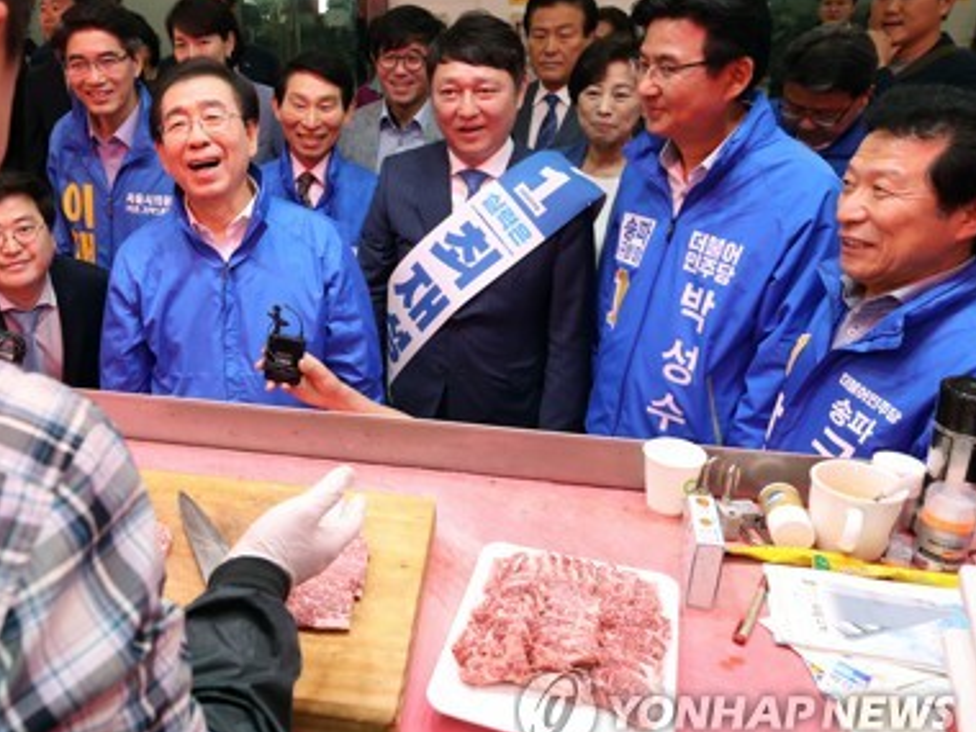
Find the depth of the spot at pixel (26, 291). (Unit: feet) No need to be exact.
Around 7 feet.

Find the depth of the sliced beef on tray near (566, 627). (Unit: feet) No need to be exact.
Around 4 feet.

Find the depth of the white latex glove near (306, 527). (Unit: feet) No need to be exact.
Around 4 feet.

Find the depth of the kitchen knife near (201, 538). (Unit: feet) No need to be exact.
Around 4 feet.

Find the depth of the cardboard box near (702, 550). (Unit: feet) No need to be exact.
Around 4 feet.

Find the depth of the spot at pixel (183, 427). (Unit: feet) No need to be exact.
Around 6 feet.

